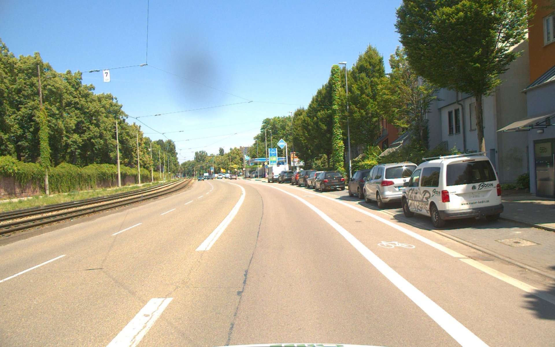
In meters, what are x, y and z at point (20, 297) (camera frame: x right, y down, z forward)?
(-3.68, 1.71, 6.58)

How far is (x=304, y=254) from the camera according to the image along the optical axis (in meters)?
8.86

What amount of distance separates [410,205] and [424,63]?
8790 millimetres

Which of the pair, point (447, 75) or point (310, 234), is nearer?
point (310, 234)

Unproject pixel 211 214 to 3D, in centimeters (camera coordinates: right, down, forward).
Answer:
(-272, 160, 1803)

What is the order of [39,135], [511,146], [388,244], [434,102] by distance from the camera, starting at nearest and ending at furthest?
[388,244] → [511,146] → [434,102] → [39,135]

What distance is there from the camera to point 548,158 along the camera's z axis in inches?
671

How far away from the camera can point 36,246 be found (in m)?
12.5

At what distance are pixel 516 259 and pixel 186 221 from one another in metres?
10.6

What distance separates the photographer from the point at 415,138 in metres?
32.7

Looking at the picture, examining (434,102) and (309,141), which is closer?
(434,102)

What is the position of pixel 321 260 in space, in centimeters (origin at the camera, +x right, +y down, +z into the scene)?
(70, 153, 838)

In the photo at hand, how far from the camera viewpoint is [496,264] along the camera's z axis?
816 centimetres

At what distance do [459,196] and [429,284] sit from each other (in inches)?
244

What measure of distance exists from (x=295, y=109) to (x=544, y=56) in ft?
171

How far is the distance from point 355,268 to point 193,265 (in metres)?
2.71

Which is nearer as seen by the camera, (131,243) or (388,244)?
(388,244)

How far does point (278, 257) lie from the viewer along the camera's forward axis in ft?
28.1

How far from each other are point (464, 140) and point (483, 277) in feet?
76.2

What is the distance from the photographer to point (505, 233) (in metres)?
10.9

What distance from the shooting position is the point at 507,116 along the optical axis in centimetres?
2404

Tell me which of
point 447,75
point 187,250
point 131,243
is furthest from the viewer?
point 447,75

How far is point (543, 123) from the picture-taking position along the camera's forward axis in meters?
17.2
